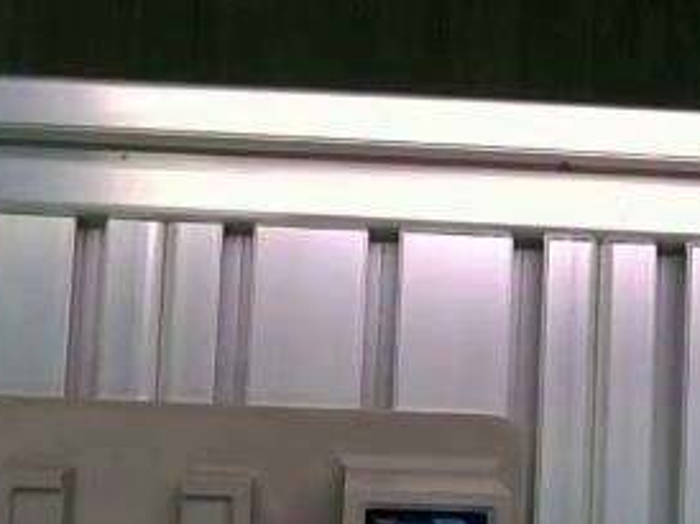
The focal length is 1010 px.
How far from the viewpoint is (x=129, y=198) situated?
27.8cm

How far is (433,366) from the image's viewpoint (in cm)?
27.3

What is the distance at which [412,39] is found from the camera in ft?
3.636

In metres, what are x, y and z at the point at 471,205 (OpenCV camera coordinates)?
(0.034, -0.015, 0.277)

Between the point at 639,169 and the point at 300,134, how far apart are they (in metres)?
0.095

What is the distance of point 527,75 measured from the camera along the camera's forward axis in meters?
1.104

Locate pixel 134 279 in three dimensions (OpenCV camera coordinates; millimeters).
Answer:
(-58, 5, 276)

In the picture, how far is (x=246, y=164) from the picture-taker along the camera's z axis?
279 mm

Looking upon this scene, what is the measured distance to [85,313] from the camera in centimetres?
27.6

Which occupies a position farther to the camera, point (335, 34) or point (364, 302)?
point (335, 34)

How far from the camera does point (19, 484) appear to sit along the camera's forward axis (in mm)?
256

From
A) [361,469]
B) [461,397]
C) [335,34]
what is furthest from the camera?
[335,34]

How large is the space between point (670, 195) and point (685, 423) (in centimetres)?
6.3

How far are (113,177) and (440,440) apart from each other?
4.44 inches

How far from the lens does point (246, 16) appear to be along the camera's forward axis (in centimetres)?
111.4

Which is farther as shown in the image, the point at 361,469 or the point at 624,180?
the point at 624,180

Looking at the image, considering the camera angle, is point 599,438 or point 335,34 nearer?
point 599,438

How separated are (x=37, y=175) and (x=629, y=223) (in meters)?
0.162

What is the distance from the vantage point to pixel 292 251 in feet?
0.906

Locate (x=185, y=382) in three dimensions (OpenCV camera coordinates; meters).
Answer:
(-0.044, 0.032, 0.273)

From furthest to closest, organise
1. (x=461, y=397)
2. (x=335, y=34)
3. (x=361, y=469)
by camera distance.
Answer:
(x=335, y=34), (x=461, y=397), (x=361, y=469)

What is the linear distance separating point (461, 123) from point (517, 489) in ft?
0.328
